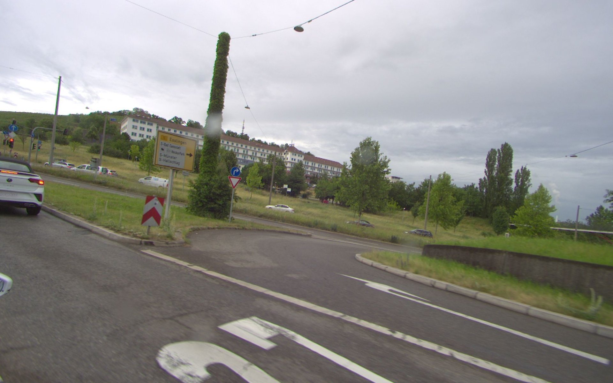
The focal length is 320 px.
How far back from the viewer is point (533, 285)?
7.85m

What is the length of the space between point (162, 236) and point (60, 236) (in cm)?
210

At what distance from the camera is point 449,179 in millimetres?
58314

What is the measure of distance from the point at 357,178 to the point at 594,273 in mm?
27238

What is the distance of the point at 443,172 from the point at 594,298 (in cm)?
5736

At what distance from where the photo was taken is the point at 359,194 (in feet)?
120

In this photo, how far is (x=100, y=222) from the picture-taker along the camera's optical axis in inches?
345

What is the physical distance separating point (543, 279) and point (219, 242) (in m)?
9.26

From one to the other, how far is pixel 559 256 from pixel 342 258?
6.78 meters

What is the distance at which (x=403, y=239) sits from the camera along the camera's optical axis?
108 feet

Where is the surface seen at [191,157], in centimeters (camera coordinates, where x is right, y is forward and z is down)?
(-556, 1505, -198)

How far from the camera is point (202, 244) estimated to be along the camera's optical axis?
9.38 m

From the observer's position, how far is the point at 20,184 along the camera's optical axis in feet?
27.5

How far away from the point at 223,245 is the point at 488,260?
8040mm

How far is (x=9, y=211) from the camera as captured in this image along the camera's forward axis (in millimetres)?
9363

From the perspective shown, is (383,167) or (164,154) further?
(383,167)

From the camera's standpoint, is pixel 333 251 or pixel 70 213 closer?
pixel 70 213

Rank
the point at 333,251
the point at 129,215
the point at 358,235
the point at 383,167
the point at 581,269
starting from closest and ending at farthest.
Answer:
1. the point at 581,269
2. the point at 129,215
3. the point at 333,251
4. the point at 358,235
5. the point at 383,167

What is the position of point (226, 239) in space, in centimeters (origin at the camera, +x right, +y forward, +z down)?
(-304, 1175, 142)

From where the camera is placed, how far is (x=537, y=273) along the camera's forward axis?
8.06 metres

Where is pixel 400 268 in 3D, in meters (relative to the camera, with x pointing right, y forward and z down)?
(2.88, 9.81, 2.05)

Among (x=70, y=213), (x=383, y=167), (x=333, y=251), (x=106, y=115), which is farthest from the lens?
(x=106, y=115)

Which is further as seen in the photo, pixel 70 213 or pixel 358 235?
pixel 358 235
